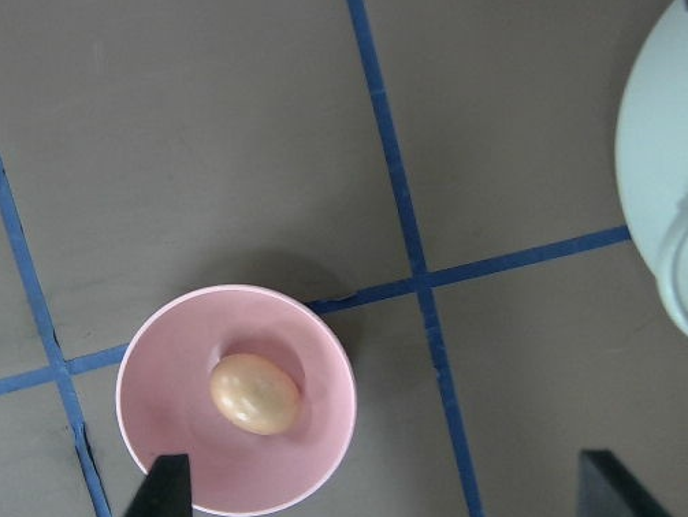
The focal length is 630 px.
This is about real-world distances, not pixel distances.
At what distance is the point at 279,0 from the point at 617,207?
24.2 centimetres

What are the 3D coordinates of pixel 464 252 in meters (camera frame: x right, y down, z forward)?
(0.075, -0.004, 0.397)

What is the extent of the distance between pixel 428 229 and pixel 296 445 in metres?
0.155

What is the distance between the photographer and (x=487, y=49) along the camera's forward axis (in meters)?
0.378

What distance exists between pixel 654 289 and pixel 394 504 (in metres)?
0.217

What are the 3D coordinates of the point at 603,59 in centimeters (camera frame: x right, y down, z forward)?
(15.6, -12.0, 37.9)

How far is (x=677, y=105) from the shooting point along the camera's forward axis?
0.992 ft

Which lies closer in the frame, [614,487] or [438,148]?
[614,487]

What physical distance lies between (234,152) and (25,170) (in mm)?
130

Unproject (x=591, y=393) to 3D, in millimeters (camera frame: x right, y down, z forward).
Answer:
(159, 86, 412)

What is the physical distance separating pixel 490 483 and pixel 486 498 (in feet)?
0.035

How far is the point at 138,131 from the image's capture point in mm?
382

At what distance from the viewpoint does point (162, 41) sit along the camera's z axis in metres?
0.374

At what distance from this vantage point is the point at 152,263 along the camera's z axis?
1.298 ft

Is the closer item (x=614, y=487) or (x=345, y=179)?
(x=614, y=487)

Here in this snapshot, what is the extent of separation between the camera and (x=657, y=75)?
0.324 meters

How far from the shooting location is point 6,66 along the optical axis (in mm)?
374

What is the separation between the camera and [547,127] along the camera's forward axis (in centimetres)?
38.5

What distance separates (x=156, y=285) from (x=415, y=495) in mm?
217

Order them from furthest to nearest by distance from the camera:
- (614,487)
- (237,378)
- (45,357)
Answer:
1. (45,357)
2. (237,378)
3. (614,487)

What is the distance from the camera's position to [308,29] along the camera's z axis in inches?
14.73

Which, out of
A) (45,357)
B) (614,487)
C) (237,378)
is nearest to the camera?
(614,487)

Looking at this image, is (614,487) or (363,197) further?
(363,197)
